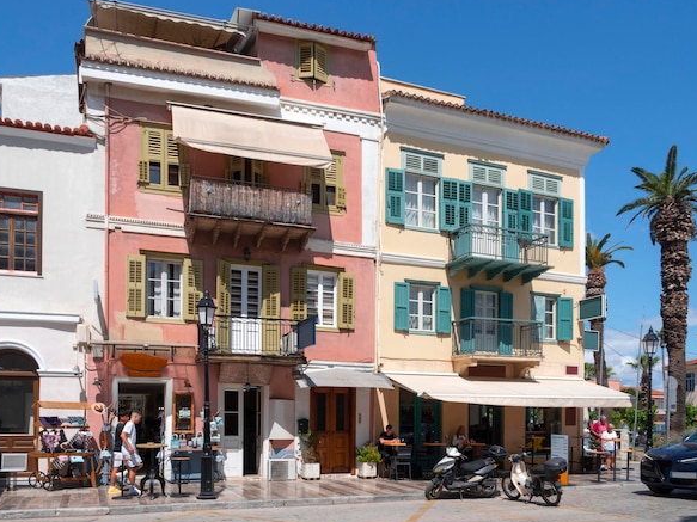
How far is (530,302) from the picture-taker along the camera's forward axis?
26.5m

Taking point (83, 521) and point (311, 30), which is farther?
point (311, 30)

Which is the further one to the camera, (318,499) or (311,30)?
(311,30)

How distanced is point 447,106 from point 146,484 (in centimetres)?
1279

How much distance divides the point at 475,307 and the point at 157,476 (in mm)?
10723

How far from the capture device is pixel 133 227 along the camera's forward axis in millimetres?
20589

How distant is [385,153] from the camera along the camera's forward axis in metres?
24.1

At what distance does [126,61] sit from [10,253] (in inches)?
203

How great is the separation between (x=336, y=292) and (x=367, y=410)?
3.17m

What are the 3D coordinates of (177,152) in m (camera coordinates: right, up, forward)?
(-4.10, 2.61, 21.26)

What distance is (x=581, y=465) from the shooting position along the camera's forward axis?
26.1 m

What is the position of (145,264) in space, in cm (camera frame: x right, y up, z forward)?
(-474, -8, 2068)

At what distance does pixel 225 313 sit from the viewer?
2138 centimetres

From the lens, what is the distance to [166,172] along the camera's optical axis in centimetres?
2120

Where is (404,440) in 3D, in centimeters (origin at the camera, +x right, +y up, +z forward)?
(149, -476, 2356)

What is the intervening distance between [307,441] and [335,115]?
28.0 ft

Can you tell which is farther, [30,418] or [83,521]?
[30,418]

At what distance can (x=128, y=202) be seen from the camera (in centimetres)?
2065

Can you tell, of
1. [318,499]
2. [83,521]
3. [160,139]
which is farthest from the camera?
[160,139]

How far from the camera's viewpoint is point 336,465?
2269 cm

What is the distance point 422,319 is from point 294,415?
477 cm

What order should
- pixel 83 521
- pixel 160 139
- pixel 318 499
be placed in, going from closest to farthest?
pixel 83 521 → pixel 318 499 → pixel 160 139

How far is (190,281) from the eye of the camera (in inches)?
832
